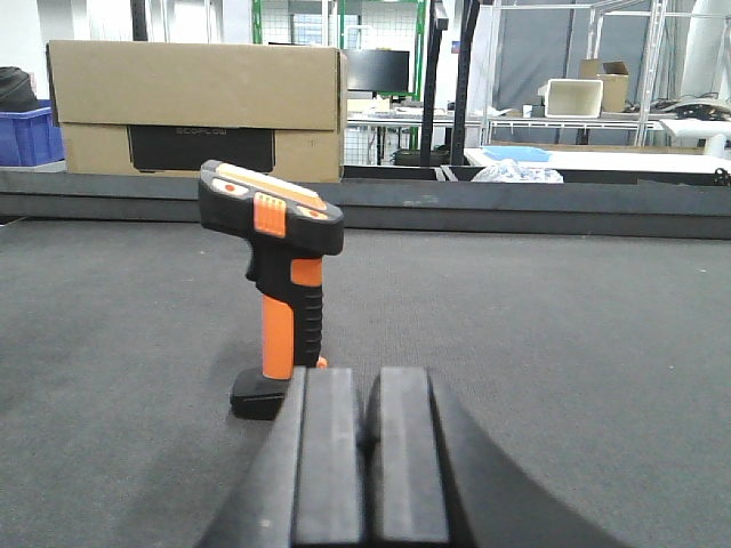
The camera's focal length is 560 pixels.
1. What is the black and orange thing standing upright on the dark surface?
It looks like a handheld scanner with a pistol-style grip, standing on its base.
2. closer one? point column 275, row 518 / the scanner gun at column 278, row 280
Point column 275, row 518
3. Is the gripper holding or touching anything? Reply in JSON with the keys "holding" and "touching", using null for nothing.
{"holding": null, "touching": null}
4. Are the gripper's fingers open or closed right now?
The gripper looks closed, with its two fingers nearly touching.
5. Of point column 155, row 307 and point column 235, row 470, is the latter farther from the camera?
Nope
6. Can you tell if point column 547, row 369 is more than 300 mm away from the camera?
Yep
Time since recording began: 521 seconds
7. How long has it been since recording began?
It has been 521 seconds since recording began.
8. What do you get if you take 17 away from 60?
Taking 17 away from 60 leaves 43.
